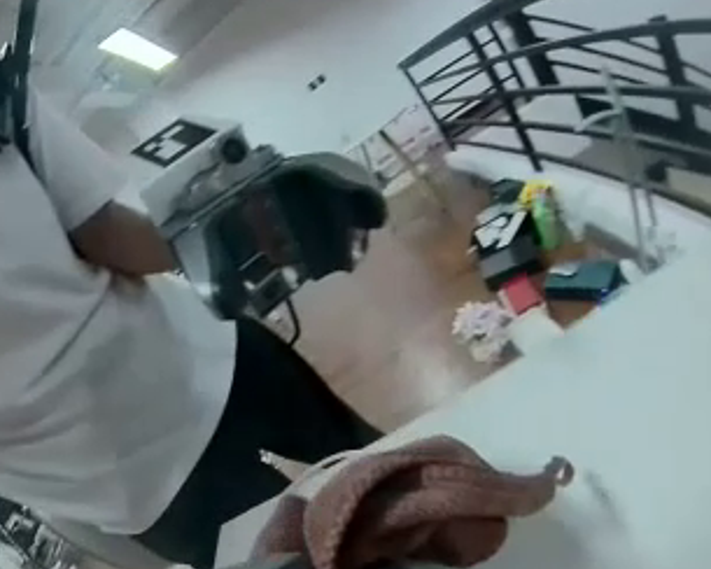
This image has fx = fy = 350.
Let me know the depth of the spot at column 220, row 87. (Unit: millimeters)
3774 mm, roughly.
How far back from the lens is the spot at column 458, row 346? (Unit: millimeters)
That's 1597 mm.
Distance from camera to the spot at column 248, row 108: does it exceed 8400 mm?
No.
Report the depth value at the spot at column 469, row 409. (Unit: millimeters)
207 mm or so.
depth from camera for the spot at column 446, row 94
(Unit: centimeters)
I'd estimate 319.2 cm.
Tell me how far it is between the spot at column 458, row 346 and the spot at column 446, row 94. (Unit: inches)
approx 102.9 in
